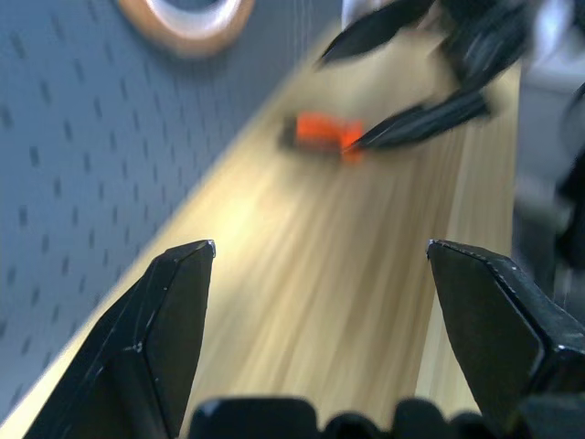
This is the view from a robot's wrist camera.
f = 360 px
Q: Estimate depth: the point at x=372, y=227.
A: around 32.0 cm
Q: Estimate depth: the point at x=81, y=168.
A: around 21.9 cm
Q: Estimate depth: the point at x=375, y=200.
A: around 34.0 cm
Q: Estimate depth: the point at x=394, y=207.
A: around 33.5 cm
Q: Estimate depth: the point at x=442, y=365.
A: around 24.4 cm
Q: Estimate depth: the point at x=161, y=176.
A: around 29.4 cm
